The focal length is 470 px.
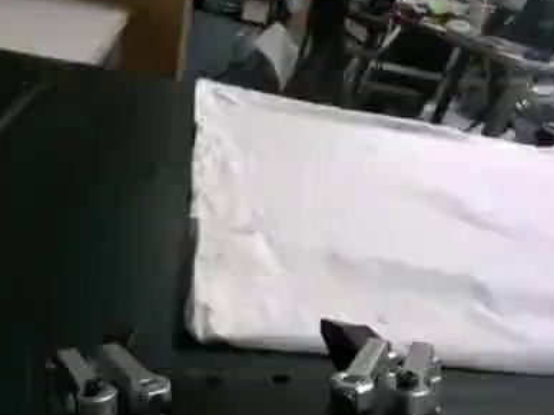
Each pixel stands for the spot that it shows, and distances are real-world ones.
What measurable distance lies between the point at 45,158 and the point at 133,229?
12.2 centimetres

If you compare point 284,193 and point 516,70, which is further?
point 516,70

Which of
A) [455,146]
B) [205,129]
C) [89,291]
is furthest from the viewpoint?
[455,146]

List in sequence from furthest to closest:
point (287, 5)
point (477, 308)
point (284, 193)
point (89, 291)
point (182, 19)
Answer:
point (287, 5) > point (182, 19) > point (284, 193) > point (477, 308) > point (89, 291)

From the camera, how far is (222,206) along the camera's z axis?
38.6 cm

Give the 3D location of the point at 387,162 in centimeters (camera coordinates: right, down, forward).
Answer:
(12.2, -5.1, 55.7)

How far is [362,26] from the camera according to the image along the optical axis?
2395mm

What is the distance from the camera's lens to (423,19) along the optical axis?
2.195 m

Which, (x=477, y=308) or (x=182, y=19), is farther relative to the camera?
(x=182, y=19)

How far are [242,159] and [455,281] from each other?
0.222 meters

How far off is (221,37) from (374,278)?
16.329 feet

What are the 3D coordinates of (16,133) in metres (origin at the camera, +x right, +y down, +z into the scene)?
(-0.237, -0.068, 0.404)

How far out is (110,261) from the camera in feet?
0.962

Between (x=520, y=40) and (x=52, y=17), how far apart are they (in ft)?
5.899

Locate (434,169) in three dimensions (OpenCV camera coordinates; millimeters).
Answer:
(178, -43, 572)

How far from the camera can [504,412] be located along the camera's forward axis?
0.900ft

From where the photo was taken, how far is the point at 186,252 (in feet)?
1.067

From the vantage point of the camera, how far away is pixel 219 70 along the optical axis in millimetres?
3868

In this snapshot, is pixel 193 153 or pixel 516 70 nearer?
pixel 193 153

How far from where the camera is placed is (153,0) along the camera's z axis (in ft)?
3.531

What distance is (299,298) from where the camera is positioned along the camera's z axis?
1.014 feet

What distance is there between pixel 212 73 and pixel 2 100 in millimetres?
3434

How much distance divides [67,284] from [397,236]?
270mm
